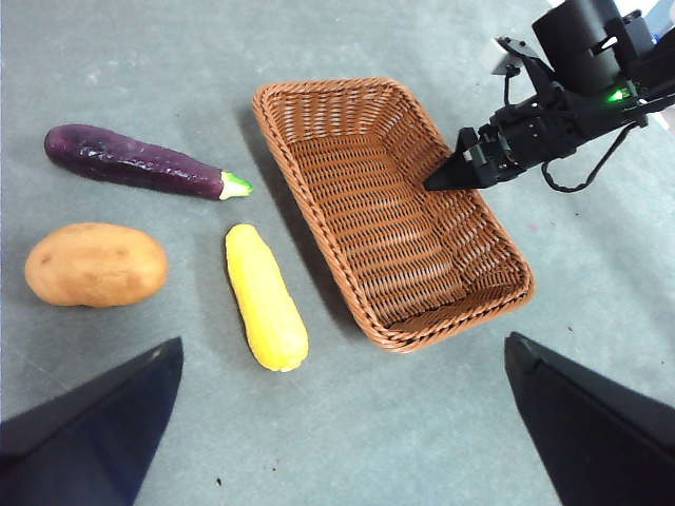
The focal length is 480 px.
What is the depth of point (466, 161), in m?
0.461
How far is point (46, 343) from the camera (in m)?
0.346
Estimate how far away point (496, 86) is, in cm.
73.1
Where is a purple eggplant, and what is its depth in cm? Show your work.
Pixel: (92, 152)
Edge pixels: (142, 185), (153, 145)
Span in pixels = sqrt((153 - 142)**2 + (185 - 145)**2) = 41 px
True span ~ 3.7 cm
Depth = focal length * true span / span in pixels = 480 * 3.7 / 41 = 43.3 cm
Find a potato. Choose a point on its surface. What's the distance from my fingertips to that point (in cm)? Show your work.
Where the fingertips would meet: at (345, 350), depth ~ 13.3 cm
Potato: at (88, 264), depth ~ 33.1 cm
Forward = object depth - fingertip depth = 33.1 - 13.3 = 19.8 cm
Right of the fingertips ~ -17.7 cm
Down from the fingertips ~ -2.0 cm
Total distance = sqrt(forward**2 + right**2 + down**2) = sqrt(19.8**2 + (-17.7)**2 + (-2.0)**2) = 26.6 cm
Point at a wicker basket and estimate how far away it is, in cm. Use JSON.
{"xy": [425, 264], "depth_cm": 49.2}
